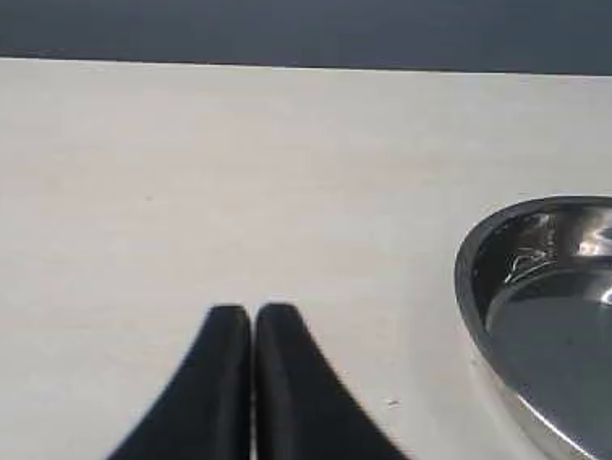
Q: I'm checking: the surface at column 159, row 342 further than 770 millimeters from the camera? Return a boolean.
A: false
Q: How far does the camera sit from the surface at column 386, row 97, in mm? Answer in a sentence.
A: Its depth is about 692 millimeters.
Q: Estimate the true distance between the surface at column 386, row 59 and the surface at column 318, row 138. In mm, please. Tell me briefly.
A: Around 507 millimeters.
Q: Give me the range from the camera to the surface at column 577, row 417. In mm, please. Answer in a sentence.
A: It's roughly 404 millimeters from the lens.
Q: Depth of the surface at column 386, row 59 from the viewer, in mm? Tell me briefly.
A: 1082 millimeters or so.
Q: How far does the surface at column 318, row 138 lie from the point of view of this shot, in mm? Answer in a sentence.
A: Its depth is about 612 millimeters.
